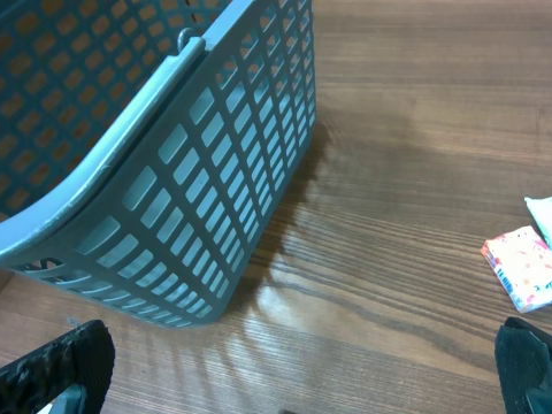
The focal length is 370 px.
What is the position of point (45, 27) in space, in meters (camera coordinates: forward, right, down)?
(0.422, -0.248, -0.194)

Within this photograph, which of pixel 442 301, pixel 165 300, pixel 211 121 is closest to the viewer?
pixel 211 121

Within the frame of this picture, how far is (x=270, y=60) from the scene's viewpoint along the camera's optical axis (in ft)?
1.08

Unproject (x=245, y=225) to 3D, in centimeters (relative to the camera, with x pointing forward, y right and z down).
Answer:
(39.1, -3.1, 2.0)

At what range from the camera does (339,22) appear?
27.92 inches

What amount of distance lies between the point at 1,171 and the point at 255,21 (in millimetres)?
316

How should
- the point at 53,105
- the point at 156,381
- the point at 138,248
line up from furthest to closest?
the point at 53,105, the point at 156,381, the point at 138,248

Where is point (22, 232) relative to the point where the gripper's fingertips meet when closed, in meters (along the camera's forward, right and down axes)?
(0.077, -0.118, -0.023)

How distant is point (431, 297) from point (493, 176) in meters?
0.18

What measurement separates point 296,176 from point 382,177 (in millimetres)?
117

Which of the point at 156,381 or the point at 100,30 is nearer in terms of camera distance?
the point at 156,381

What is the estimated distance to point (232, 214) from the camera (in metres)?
0.35

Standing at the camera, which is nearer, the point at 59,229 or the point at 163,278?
the point at 59,229

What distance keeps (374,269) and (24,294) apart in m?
0.46

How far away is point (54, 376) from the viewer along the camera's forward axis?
0.08m

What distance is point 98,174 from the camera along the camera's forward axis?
0.18 meters

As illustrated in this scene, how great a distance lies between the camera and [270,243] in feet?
1.53

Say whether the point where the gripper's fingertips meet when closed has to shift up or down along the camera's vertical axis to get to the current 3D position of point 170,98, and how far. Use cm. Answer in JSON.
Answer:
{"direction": "up", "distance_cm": 9.4}

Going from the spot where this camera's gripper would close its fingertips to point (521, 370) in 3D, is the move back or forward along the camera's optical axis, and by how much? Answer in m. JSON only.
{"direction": "back", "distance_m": 0.017}

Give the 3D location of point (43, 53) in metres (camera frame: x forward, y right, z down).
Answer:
(0.426, -0.252, -0.167)

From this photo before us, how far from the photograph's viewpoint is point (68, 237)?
19.9cm

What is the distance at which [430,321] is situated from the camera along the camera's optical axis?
36.8 centimetres

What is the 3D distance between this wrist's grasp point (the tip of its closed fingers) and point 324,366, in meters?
0.31

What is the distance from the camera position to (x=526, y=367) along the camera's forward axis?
76mm

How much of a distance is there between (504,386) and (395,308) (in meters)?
0.31

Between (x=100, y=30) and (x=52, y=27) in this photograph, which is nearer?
(x=52, y=27)

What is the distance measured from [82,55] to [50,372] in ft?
1.57
